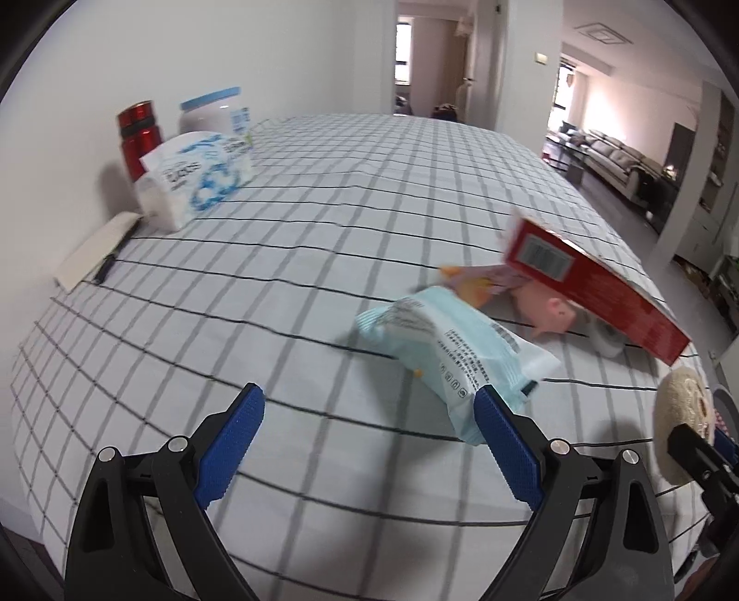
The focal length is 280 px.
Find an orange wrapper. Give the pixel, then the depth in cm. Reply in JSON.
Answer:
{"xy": [470, 282], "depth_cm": 19.5}

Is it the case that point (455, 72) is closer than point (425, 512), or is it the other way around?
point (425, 512)

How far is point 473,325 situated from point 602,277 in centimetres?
11.3

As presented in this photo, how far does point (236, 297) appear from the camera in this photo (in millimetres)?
207

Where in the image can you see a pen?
(106,270)

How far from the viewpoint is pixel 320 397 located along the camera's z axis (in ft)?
0.50

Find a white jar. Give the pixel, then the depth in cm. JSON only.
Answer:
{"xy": [213, 111], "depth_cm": 34.9}

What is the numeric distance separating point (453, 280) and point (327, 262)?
10.5 centimetres

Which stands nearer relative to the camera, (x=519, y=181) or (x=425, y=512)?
(x=425, y=512)

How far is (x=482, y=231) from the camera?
282mm

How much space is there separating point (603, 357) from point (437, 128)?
0.79 metres

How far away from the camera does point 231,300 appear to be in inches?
8.05

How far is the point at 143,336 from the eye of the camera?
0.576ft

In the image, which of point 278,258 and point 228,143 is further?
point 228,143

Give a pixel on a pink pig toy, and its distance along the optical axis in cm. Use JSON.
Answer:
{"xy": [549, 310], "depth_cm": 16.5}

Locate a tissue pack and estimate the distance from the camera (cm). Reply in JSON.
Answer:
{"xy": [194, 180], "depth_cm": 27.5}

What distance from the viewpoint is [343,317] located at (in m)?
0.20

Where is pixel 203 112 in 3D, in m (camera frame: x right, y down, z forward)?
(-0.292, -0.346, 0.342)

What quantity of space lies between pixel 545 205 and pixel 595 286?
26.8cm

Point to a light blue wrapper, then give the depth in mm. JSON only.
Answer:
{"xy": [452, 352], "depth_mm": 128}

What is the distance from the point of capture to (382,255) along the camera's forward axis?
244 mm

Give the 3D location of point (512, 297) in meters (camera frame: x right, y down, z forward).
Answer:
(0.116, -0.010, 0.210)

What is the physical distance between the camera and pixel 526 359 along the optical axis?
12.3 cm
